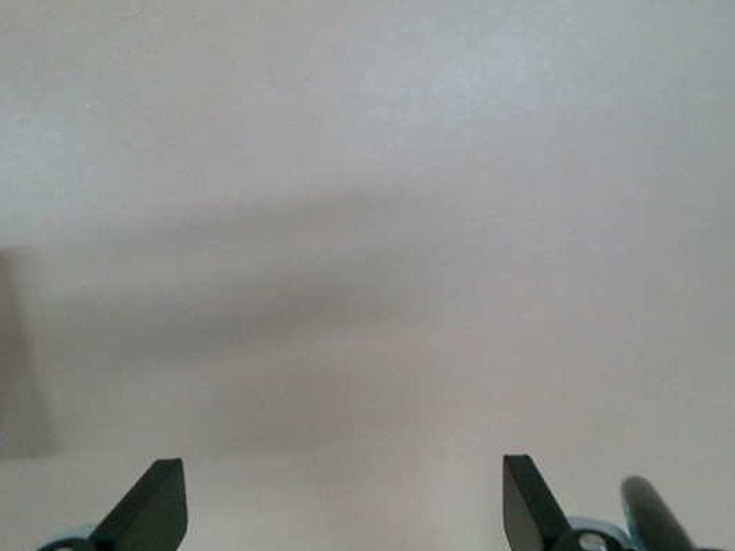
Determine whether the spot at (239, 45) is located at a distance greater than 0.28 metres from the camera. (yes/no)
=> Yes.
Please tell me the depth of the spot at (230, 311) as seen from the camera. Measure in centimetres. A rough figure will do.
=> 60 centimetres.
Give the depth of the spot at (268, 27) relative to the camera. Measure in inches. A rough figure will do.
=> 20 inches.
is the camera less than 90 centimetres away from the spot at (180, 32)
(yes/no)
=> Yes.
